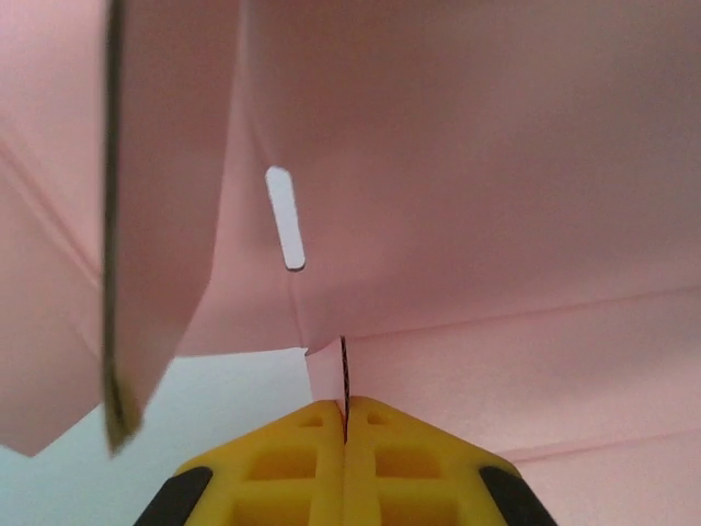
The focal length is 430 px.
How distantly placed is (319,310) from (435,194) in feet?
0.162

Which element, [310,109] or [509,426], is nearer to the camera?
[310,109]

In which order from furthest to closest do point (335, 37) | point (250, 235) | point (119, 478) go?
point (119, 478) > point (250, 235) > point (335, 37)

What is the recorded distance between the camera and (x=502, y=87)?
3.99 inches

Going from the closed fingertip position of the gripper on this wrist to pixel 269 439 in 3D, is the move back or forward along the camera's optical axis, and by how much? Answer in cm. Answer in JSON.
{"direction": "back", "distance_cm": 2.1}

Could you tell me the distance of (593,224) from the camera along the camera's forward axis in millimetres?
120

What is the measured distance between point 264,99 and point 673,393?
0.493 ft

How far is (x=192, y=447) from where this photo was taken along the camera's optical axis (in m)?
0.145

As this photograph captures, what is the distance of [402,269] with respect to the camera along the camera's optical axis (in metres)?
0.125

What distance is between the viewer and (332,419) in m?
0.080

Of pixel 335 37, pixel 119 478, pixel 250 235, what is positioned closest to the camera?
pixel 335 37

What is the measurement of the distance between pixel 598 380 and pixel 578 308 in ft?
0.079

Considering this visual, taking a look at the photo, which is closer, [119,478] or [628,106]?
[628,106]

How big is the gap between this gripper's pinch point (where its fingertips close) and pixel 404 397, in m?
0.045

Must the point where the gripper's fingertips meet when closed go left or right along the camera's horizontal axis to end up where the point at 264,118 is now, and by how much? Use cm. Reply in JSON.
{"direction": "left", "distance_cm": 2.2}

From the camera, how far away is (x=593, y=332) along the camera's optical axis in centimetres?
13.6

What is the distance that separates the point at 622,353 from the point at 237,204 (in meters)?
0.128

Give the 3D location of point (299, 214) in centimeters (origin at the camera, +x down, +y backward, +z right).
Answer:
(-1.3, -11.6, -1.3)

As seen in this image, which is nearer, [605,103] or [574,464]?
[605,103]

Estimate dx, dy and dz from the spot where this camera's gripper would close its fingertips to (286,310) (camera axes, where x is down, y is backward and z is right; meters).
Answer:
(-0.020, -0.039, -0.021)

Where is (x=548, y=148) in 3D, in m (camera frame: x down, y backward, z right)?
(-0.029, -0.109, 0.051)

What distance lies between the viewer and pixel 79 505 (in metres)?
0.143

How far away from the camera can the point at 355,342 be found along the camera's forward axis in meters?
0.137

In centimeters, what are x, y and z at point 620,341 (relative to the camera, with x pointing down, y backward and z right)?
(2.5, -13.6, 8.8)

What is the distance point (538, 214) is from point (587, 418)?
0.070 metres

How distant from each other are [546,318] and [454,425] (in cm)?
4.5

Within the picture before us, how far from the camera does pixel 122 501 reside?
0.142 meters
